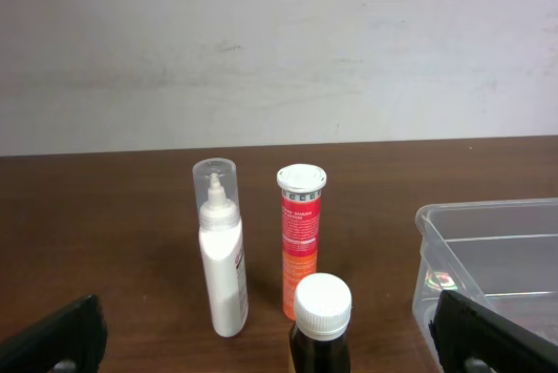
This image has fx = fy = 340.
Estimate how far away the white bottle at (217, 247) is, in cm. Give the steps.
Real size ≈ 3.0 cm
Edges: (201, 249), (243, 245)
Size in pixels = sqrt((243 - 201)^2 + (249 - 245)^2) = 42 px
Depth = focal length * real size / size in pixels = 340 * 3.0 / 42 = 24.3 cm
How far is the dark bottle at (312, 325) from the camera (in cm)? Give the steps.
Real size ≈ 2.7 cm
Edges: (294, 325), (346, 326)
Size in pixels = sqrt((346 - 294)^2 + (326 - 325)^2) = 52 px
Depth = focal length * real size / size in pixels = 340 * 2.7 / 52 = 17.7 cm
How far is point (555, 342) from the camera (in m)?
0.270
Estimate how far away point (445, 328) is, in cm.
8.9
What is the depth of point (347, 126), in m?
0.615
